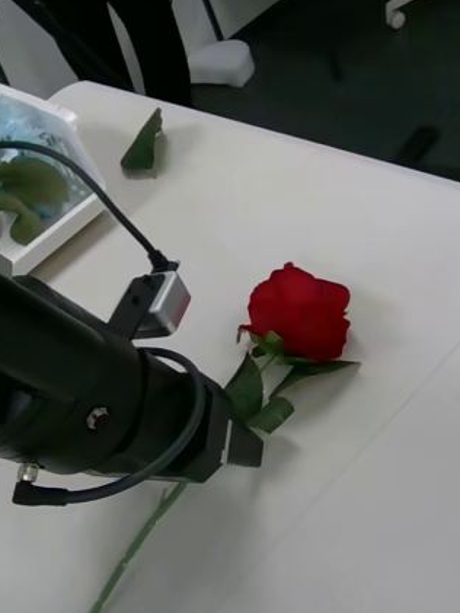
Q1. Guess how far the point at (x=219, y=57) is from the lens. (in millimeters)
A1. 2473 mm

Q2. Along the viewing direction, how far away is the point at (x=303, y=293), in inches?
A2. 16.3 in

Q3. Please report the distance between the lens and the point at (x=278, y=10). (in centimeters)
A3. 274.4 cm

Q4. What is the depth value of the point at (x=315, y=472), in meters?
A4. 0.388 m

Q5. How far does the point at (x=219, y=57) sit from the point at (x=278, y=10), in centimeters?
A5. 50.7 cm

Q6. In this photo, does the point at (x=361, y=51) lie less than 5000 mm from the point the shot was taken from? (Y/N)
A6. Y

